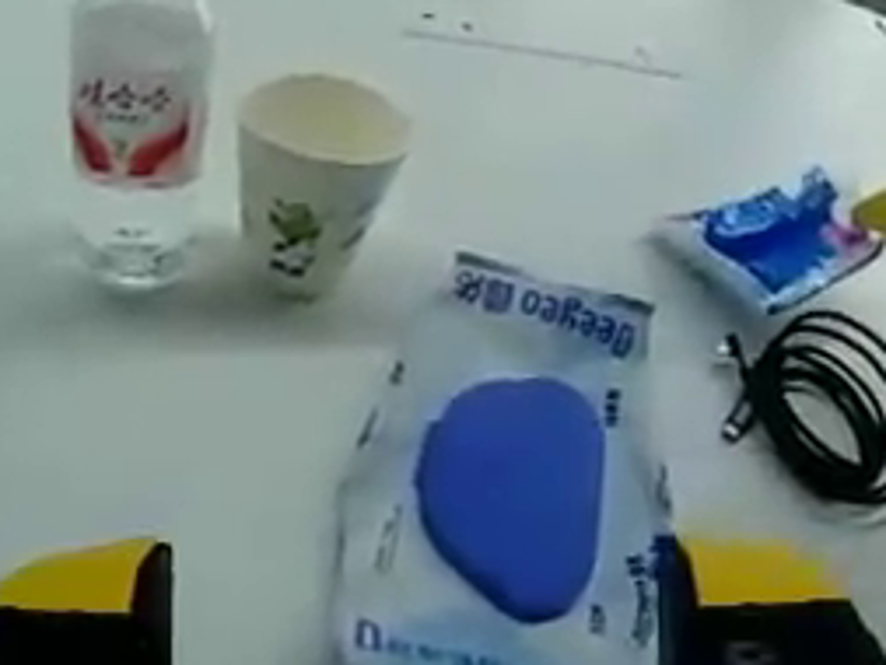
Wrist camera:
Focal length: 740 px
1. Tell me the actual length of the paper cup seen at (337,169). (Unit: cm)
Judging from the image, the paper cup seen at (337,169) is about 8.9 cm long.
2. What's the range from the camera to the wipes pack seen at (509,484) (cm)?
The camera is separated from the wipes pack seen at (509,484) by 26.5 cm.
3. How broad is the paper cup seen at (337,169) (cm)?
From the image, the width of the paper cup seen at (337,169) is estimated at 5.8 cm.
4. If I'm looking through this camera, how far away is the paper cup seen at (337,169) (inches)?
From the viewpoint of this photo, the paper cup seen at (337,169) is 11.0 in away.
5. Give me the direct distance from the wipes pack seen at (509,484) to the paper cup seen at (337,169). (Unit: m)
The actual distance between the wipes pack seen at (509,484) and the paper cup seen at (337,169) is close to 0.136 m.
